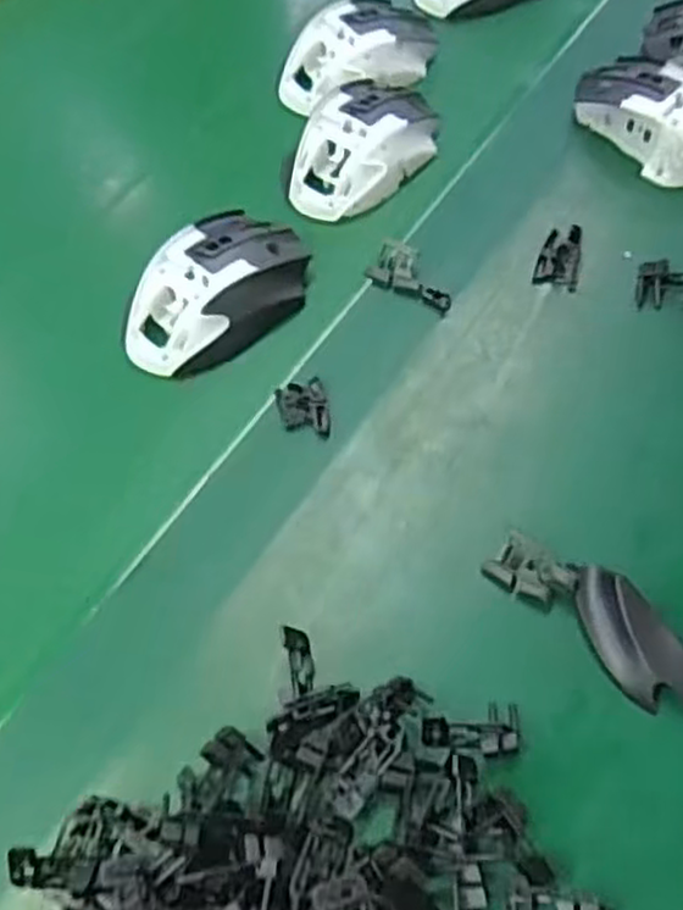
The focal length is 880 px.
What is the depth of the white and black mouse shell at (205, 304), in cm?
49.2
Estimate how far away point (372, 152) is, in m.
0.529
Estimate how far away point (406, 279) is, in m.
0.501
